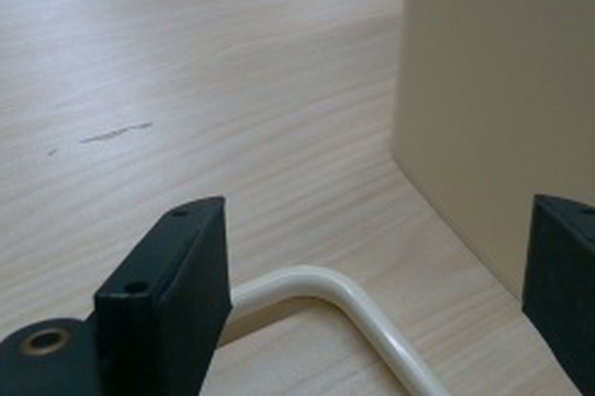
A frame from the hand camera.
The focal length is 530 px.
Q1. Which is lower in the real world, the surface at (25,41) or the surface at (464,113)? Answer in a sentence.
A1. It's the surface at (25,41).

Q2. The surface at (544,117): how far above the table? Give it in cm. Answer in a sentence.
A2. Its height is 8 centimeters.

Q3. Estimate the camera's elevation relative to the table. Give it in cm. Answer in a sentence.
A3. It's 18 centimeters up.

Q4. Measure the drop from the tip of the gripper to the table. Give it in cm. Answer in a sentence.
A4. I'd estimate 9 centimeters.

